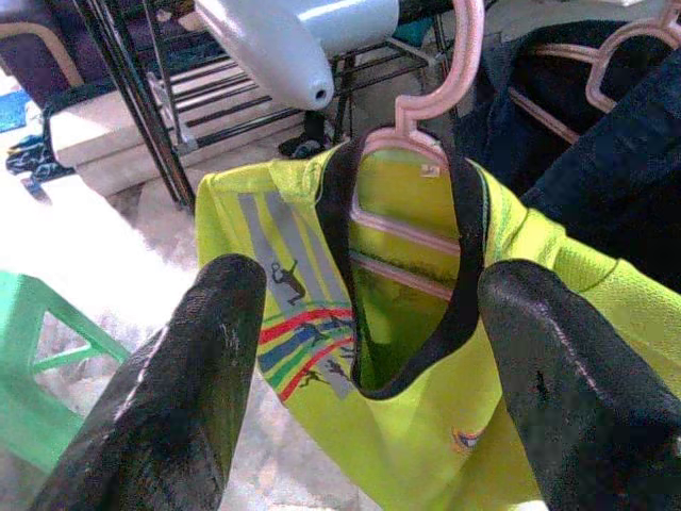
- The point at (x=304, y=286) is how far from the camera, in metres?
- roughly 0.259 metres
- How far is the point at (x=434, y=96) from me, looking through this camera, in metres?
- roughly 0.164 metres
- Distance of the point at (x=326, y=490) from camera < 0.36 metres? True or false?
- false
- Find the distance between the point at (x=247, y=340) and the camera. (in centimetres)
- roughly 8.6 centimetres
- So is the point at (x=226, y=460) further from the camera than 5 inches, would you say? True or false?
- false
